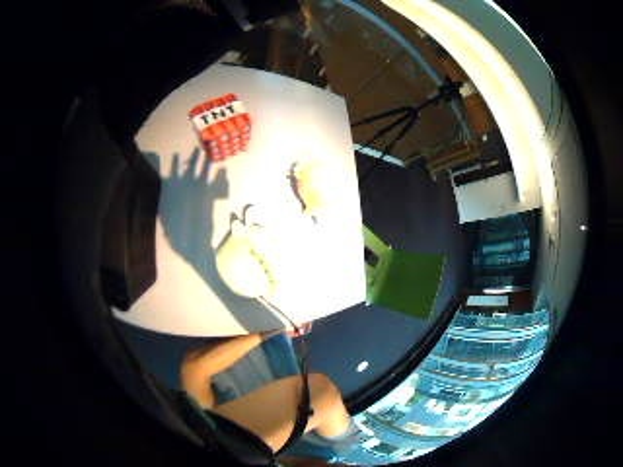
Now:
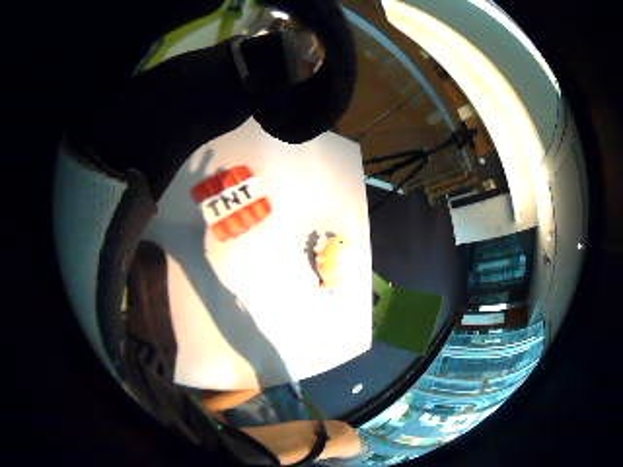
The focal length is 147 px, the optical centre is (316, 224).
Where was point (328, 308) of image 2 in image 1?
[312, 235]
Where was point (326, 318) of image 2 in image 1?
[310, 245]
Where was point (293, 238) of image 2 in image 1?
[276, 165]
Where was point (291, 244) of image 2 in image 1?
[274, 170]
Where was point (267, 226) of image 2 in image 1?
[252, 152]
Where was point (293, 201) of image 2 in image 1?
[276, 134]
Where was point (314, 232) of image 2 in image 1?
[297, 161]
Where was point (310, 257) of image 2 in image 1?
[293, 184]
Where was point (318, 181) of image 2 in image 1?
[301, 122]
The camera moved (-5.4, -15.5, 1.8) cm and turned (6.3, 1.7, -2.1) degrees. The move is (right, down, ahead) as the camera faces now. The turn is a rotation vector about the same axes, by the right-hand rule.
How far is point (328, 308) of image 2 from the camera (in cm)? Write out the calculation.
Match in image 1: (312, 235)
Lens distortion: too large to triangulate
Depth by eye ≈ 35.9 cm
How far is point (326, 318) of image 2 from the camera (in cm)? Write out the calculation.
Match in image 1: (310, 245)
Lens distortion: too large to triangulate
Depth by eye ≈ 35.0 cm
